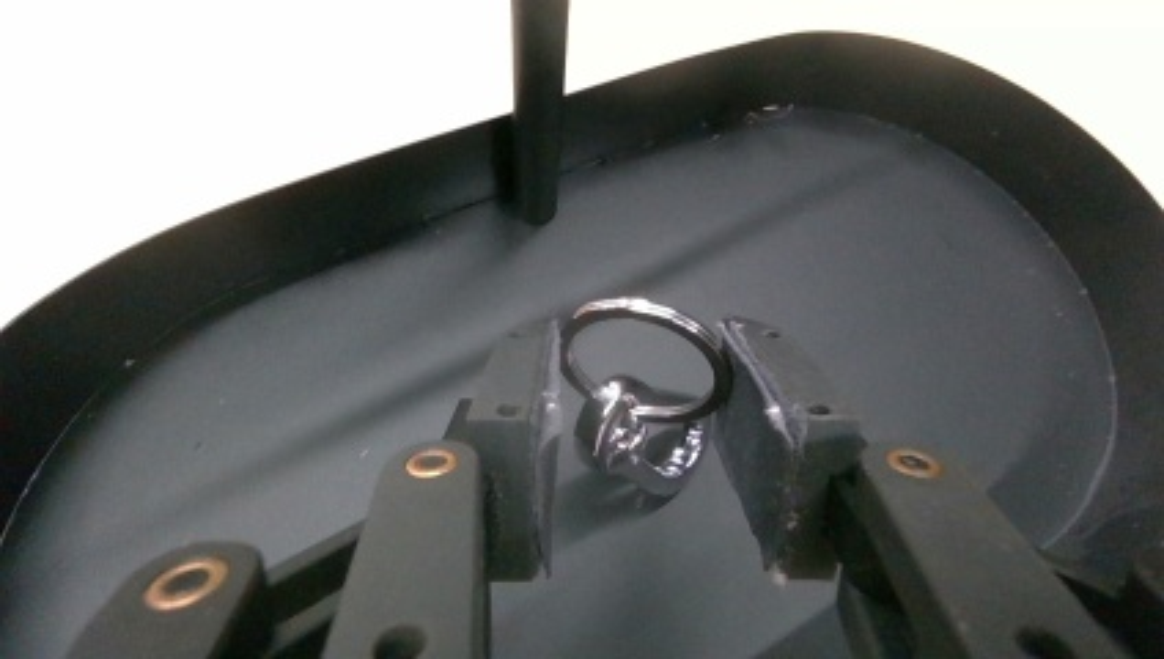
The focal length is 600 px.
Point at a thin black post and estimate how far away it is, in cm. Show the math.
Position in the image: (536, 149)
Edge pixels: (514, 112), (561, 112)
Span in pixels = 561 - 514 = 47 px
Physical span ~ 1.1 cm
Distance = focal length * physical span / span in pixels = 600 * 1.1 / 47 = 14.0 cm
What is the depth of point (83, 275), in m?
0.120
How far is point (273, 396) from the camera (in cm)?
14.2
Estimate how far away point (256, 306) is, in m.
0.151
